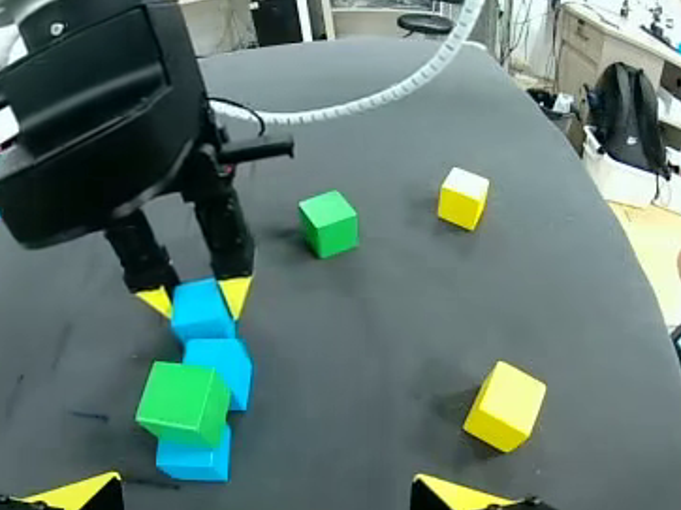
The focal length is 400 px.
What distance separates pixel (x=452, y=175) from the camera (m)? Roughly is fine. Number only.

0.29

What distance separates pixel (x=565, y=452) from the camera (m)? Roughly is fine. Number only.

0.18

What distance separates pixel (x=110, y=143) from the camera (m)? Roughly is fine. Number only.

0.10

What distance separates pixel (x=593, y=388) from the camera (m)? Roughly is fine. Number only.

0.20

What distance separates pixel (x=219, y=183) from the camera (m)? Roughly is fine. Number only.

0.17

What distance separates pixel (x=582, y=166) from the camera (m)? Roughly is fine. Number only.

0.36

